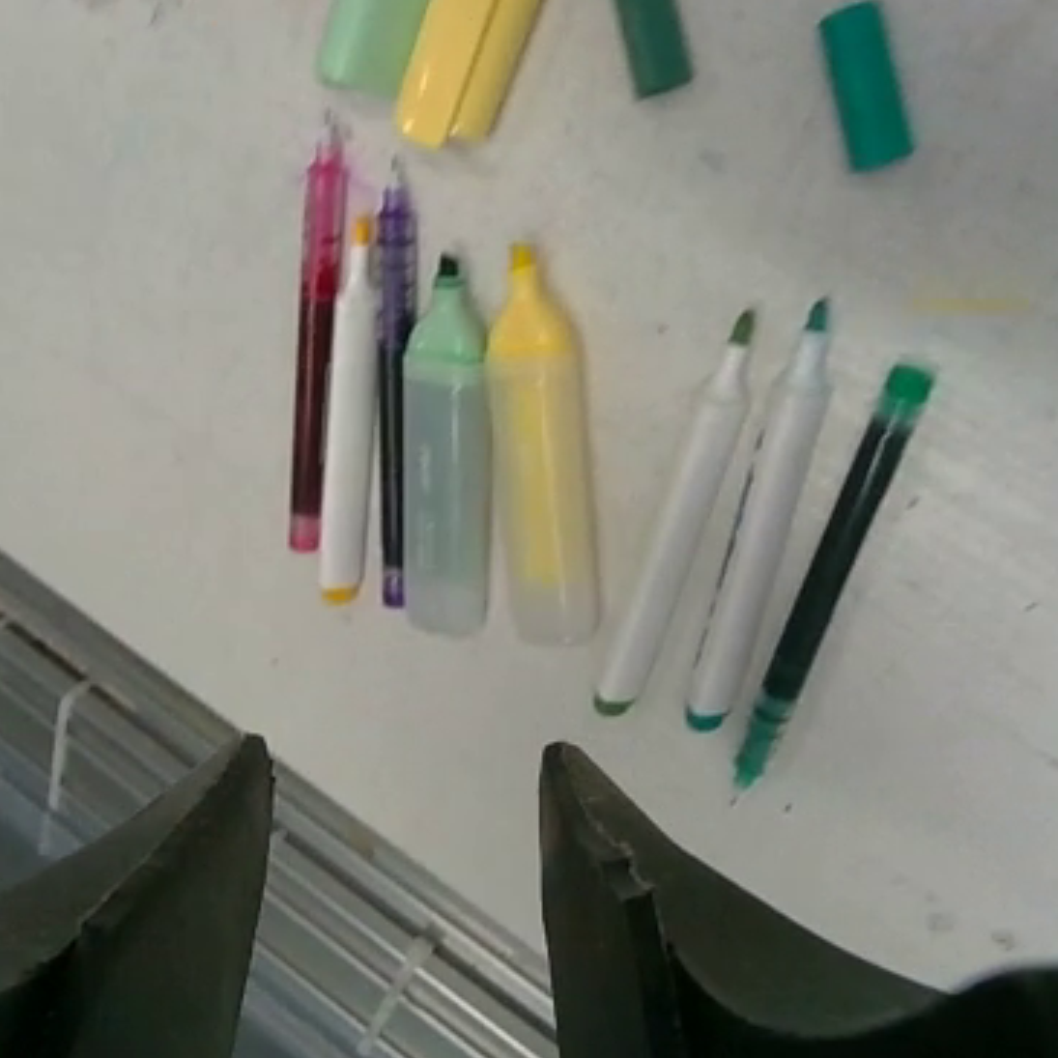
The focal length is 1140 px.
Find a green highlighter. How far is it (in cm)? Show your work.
Location: (444, 450)
Edges: (447, 253), (447, 636)
Apparent span = 636 − 253 = 383 px
Real span ≈ 10.3 cm
Depth = focal length × real span ÷ apparent span = 1140 × 10.3 ÷ 383 = 30.7 cm
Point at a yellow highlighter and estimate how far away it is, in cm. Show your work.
Location: (537, 450)
Edges: (526, 244), (555, 643)
Apparent span = √((555 − 526)² + (643 − 244)²) = 400 px
Real span ≈ 10.2 cm
Depth = focal length × real span ÷ apparent span = 1140 × 10.2 ÷ 400 = 29.1 cm
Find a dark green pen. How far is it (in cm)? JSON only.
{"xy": [833, 569], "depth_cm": 26.7}
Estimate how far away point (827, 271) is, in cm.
24.7
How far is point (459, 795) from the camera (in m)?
0.363
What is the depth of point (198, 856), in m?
0.108
